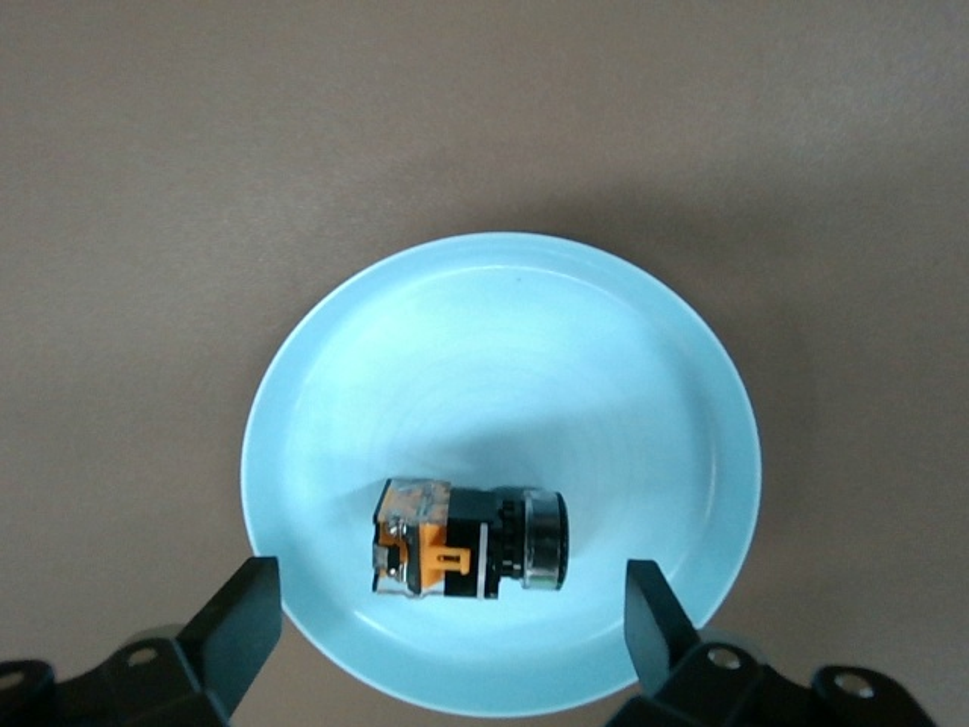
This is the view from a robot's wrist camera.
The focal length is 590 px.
### With depth held fixed, what translation aligns the gripper with the pale blue plate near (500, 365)? Roughly is fine.
Right 1 centimeter / up 6 centimeters.

### Given the gripper's current pointing direction, how far ahead of the fingertips is the orange switch? Roughly is fine.
3 centimeters.

### Suppose you drive the end effector forward by 2.8 centimeters. Would you still come up short of the pale blue plate? Yes or no?
Yes.

